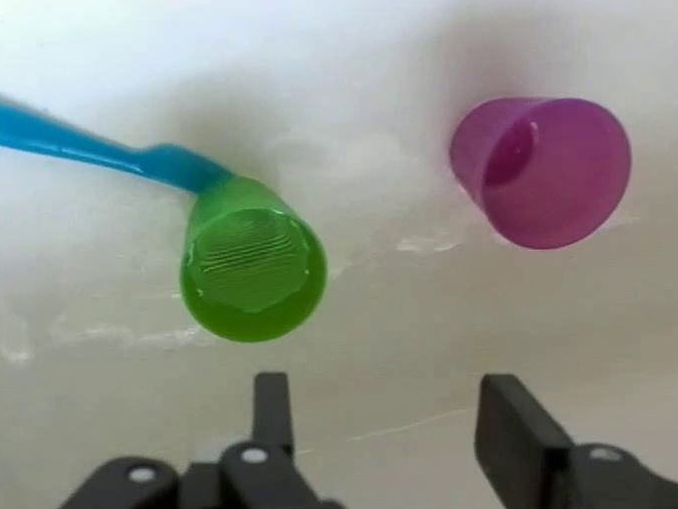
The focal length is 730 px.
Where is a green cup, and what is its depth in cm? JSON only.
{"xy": [254, 260], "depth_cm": 39.9}
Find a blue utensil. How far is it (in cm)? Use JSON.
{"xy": [10, 127], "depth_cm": 40.2}
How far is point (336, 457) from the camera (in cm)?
51.1
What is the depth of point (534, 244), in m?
0.380
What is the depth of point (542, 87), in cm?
42.8
